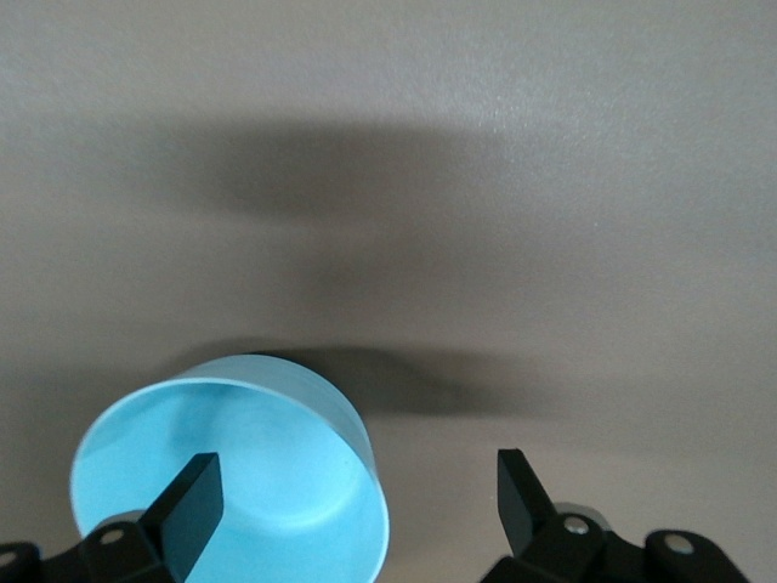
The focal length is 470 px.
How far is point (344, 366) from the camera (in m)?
0.202
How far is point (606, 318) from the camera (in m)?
0.190
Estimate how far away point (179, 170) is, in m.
0.182
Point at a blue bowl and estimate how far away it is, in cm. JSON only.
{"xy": [306, 513], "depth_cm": 22.2}
